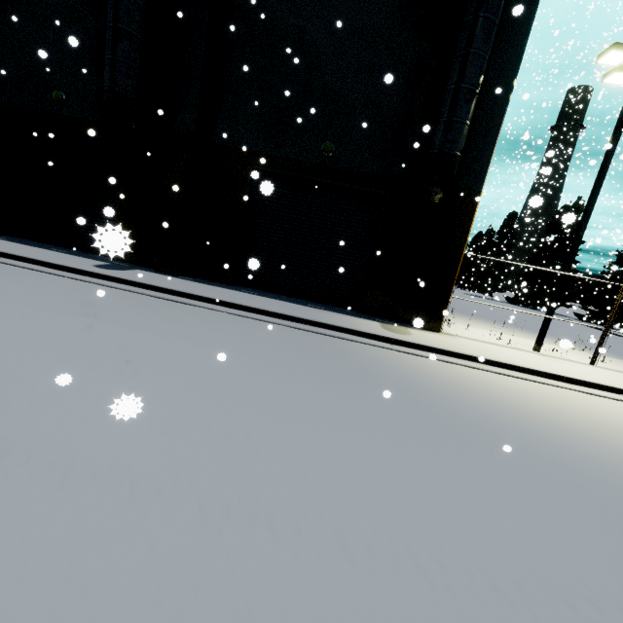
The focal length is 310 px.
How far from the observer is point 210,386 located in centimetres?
484

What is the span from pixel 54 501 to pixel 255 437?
193cm

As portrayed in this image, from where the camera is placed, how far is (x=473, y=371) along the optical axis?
8.52 m

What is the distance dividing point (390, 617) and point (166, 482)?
7.04 ft

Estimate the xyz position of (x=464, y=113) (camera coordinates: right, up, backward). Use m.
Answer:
(4.23, 5.47, -8.59)

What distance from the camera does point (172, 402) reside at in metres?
4.23

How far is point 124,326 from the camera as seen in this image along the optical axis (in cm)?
655

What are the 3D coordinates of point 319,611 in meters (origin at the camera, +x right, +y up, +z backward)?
(0.06, -2.09, -2.17)

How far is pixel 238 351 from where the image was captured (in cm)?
645

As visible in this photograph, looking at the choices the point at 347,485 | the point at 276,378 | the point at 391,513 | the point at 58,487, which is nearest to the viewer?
the point at 58,487

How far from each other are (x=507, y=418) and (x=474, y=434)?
1.45m

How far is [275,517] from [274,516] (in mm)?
20

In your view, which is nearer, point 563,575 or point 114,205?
point 563,575

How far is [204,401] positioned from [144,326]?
334cm

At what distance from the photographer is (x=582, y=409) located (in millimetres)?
7305

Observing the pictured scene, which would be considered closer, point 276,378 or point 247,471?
point 247,471

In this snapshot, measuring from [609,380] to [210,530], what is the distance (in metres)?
12.2

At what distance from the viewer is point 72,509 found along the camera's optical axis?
251cm

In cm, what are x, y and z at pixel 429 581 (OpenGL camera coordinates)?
(96, -220, -253)

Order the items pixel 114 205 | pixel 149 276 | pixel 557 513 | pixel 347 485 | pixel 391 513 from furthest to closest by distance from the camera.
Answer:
pixel 114 205 > pixel 149 276 > pixel 557 513 > pixel 347 485 > pixel 391 513

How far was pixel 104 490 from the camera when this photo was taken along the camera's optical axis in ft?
8.99

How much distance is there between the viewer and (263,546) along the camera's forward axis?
254cm

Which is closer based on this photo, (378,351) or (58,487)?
(58,487)
